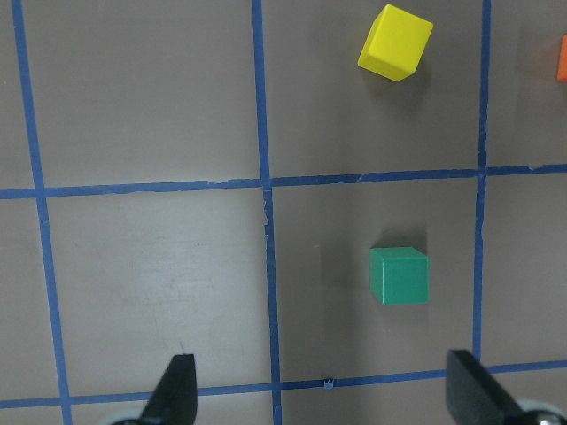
jaw alignment to the yellow cube located at <394, 41>:
8.8 cm to the right; 19.3 cm up
gripper advance needed to reach the yellow cube located at <394, 41>:
24.9 cm
distance, fingertips to the green cube located at <398, 275>:
27.5 cm
